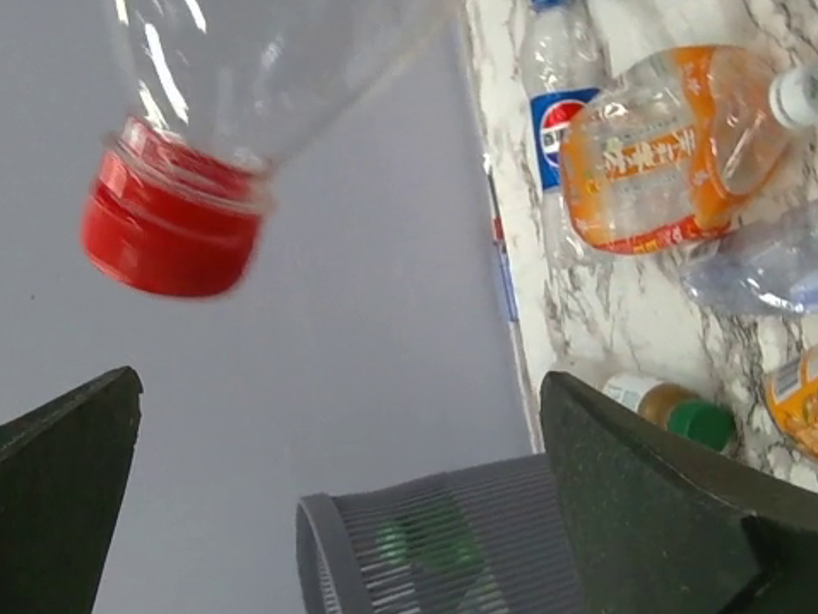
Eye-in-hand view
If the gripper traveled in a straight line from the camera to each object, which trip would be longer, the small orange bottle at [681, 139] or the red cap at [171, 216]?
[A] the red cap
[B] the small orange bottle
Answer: B
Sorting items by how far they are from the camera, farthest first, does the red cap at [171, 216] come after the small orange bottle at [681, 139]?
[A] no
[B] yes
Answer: B
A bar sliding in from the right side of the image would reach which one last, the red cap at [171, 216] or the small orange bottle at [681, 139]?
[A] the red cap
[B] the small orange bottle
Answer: A
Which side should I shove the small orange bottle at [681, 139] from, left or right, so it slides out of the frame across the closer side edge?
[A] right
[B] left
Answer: B
